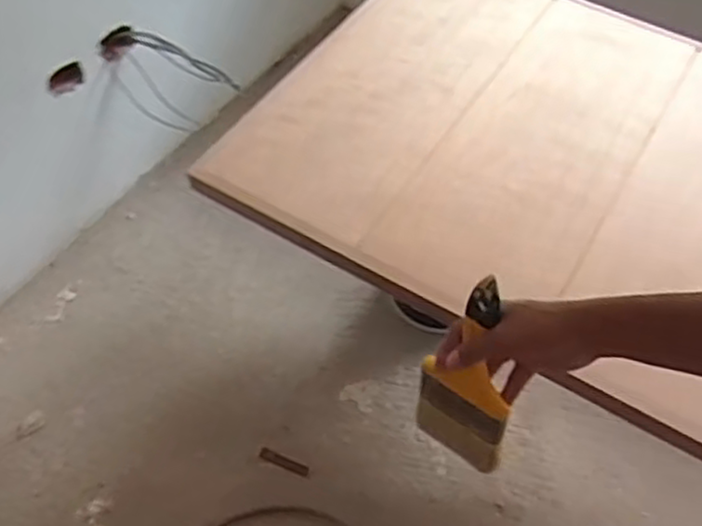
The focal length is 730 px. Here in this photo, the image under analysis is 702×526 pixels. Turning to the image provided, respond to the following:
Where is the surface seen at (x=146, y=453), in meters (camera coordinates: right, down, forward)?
(-0.443, 0.412, 1.599)

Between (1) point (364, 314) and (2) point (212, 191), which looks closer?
(2) point (212, 191)

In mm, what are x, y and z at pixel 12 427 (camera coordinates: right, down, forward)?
(-742, 360, 1632)

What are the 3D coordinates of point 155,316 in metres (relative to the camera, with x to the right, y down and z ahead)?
(-0.477, 0.131, 1.805)

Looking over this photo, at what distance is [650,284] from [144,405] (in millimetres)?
1118

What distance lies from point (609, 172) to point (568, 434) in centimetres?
65.1

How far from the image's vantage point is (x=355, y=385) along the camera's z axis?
1.691 metres

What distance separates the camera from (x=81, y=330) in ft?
5.874

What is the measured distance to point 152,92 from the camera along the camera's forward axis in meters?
1.741

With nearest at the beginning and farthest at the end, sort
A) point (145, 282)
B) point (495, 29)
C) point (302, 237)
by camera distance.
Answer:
point (302, 237)
point (495, 29)
point (145, 282)

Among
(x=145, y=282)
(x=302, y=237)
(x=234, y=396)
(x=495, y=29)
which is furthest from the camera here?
(x=145, y=282)

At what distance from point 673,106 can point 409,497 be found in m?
0.936

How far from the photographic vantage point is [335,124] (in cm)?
128.0

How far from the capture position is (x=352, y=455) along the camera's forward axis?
1.595m

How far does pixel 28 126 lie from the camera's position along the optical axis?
1890mm

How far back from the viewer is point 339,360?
5.707ft

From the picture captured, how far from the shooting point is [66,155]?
1.946 m

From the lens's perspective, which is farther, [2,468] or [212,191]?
[2,468]

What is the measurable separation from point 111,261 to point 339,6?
4.187 feet

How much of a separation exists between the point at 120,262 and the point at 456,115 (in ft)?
3.426

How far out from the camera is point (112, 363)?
1.731 meters

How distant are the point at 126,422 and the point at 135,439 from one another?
47mm

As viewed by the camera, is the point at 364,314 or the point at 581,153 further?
the point at 364,314
